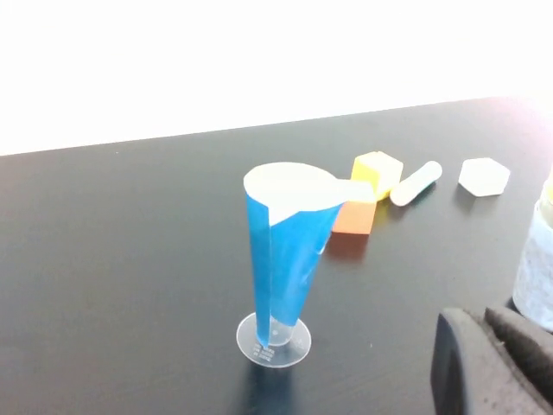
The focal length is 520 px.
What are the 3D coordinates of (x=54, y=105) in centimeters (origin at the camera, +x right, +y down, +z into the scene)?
(-24.1, -11.6, 56.8)

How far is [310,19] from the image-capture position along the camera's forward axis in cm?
66.3

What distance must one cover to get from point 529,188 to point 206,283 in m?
0.406

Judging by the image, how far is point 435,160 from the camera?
0.656 m

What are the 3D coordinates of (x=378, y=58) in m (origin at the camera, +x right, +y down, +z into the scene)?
(0.142, -0.219, 0.747)

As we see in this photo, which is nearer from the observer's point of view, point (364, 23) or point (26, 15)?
point (26, 15)

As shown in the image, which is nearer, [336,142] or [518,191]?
[518,191]

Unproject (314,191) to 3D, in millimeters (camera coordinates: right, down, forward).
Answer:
(20, -12, 295)

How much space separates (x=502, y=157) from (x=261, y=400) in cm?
49.8

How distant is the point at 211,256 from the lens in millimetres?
446

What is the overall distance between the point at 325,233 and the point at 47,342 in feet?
0.660

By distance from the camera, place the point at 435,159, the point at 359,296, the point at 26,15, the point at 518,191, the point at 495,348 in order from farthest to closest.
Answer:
the point at 435,159, the point at 518,191, the point at 26,15, the point at 359,296, the point at 495,348

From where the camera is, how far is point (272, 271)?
31.3cm

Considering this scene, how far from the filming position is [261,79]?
0.673 metres

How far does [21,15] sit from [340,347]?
1.412ft

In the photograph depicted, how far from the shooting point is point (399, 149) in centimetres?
67.4

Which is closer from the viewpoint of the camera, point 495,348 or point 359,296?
point 495,348

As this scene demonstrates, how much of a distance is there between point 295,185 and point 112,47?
363 millimetres

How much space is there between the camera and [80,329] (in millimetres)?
364

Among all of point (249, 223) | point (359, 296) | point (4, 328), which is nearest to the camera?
point (249, 223)

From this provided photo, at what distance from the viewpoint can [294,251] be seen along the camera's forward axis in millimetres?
298

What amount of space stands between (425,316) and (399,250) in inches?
3.44

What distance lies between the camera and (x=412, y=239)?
19.58 inches
